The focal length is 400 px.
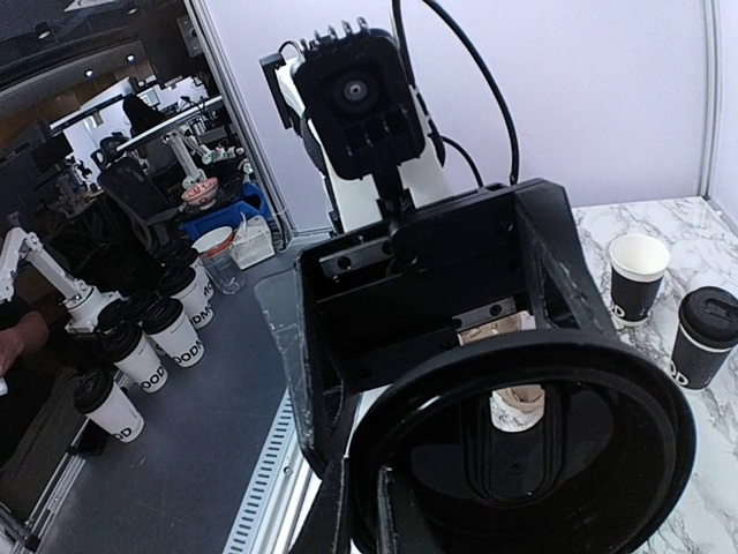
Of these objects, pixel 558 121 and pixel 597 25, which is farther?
pixel 558 121

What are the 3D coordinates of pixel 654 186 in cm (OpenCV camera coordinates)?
(66.6, -19.8, 71.4)

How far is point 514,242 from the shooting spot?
15.7 centimetres

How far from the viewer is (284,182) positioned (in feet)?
2.988

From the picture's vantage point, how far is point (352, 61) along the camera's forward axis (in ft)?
0.383

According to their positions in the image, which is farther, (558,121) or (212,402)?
(558,121)

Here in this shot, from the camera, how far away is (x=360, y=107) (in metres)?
0.128

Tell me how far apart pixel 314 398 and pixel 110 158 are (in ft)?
8.257

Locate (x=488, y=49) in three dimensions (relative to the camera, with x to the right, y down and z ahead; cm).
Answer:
(24.2, -42.2, 63.9)

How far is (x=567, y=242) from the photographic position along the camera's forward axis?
0.119m

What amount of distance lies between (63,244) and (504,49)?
9.848 feet

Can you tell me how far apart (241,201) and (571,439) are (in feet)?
3.384

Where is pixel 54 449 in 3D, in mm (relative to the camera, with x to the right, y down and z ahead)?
(-621, 357, 591)

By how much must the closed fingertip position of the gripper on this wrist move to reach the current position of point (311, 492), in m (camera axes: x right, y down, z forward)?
(-0.059, 0.215, 0.342)

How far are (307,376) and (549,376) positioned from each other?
2.69 inches

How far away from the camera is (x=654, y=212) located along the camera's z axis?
65.7 centimetres

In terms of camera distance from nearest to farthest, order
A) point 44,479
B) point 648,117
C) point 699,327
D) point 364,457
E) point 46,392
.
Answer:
point 364,457, point 699,327, point 44,479, point 648,117, point 46,392

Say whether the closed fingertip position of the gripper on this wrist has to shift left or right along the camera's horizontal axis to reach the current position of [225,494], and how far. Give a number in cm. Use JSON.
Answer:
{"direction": "left", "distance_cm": 18.1}

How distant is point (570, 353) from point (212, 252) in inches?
35.83

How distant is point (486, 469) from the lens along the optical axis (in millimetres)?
94

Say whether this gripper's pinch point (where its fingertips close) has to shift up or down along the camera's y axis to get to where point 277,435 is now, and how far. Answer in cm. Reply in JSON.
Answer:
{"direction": "down", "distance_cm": 17.4}

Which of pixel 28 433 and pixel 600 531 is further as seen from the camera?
pixel 28 433

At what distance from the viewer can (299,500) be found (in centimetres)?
43.1

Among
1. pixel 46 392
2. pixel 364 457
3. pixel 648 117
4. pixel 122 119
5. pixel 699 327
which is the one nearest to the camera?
pixel 364 457

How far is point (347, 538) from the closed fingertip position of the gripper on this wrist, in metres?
0.029

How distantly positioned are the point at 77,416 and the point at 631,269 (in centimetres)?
101.9

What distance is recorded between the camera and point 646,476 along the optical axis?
0.077 m
